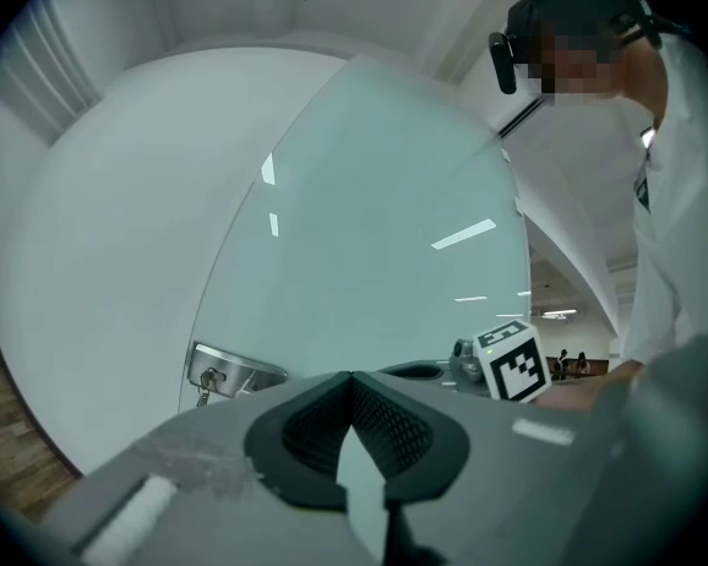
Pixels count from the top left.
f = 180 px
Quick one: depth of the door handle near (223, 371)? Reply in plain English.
Roughly 256mm.

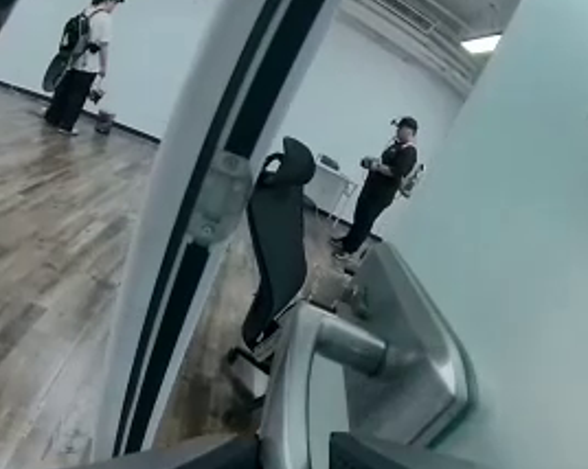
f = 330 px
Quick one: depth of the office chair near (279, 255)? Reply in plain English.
Roughly 1234mm.

